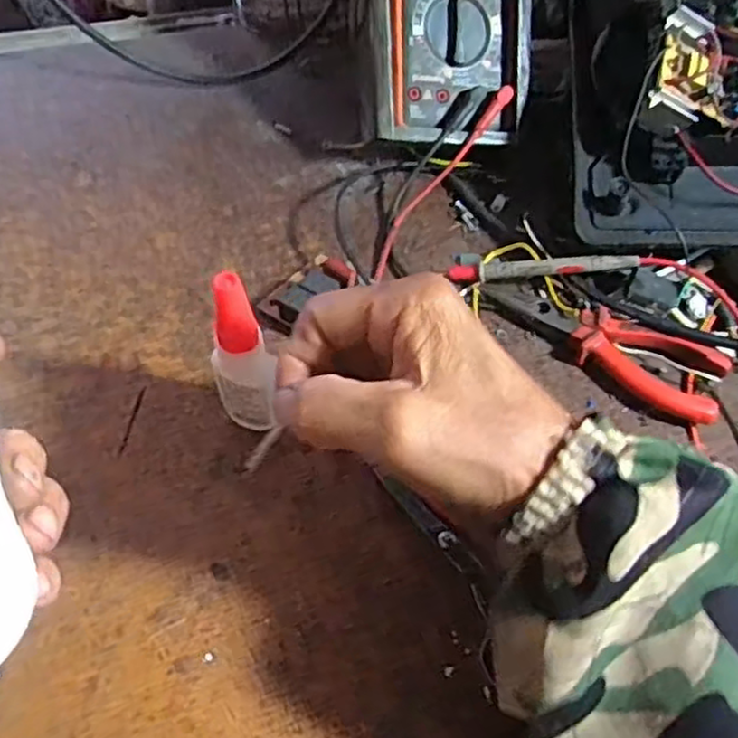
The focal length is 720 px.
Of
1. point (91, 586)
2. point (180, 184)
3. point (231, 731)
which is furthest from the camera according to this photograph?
point (180, 184)

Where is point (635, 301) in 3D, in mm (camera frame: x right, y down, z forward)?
(162, -41, 426)

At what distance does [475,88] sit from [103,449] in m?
0.32

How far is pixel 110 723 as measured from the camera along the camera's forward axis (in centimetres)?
30.6

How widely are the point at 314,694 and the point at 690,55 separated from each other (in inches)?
15.68

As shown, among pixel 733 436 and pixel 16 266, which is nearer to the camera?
pixel 733 436

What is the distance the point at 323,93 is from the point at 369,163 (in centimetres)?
8.1

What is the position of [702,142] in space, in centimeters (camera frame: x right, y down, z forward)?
(20.3, -13.8, 42.3)

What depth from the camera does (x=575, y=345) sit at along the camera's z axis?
1.349 feet

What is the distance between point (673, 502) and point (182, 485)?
0.775ft

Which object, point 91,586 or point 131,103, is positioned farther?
point 131,103

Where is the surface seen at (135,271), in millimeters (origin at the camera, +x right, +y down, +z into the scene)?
(-137, -58, 447)

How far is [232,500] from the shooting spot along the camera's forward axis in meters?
0.36

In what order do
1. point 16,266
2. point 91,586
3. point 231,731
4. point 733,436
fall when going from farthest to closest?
point 16,266, point 733,436, point 91,586, point 231,731

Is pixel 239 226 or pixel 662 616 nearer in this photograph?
pixel 662 616

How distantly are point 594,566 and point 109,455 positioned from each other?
25.0cm

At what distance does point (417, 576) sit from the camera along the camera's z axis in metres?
0.34

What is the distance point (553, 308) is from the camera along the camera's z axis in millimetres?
423

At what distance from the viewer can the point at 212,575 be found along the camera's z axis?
34.1cm

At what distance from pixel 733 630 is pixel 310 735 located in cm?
17.4

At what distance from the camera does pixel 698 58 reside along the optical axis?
16.23 inches

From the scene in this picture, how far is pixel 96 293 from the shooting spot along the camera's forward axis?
436 millimetres

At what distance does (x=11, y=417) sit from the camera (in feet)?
1.27
